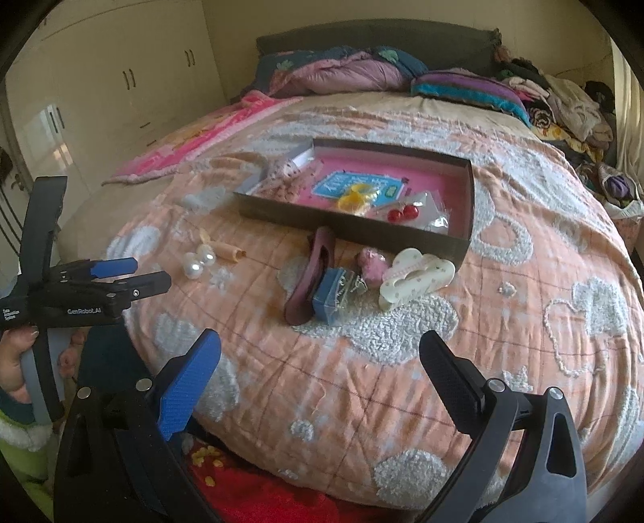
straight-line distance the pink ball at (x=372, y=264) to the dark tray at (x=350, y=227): 5.7 cm
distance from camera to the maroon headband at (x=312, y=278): 22.8 cm
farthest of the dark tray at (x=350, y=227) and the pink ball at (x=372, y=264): The dark tray
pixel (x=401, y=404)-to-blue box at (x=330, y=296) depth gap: 4.4 cm
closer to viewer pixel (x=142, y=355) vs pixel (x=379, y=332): Pixel (x=379, y=332)
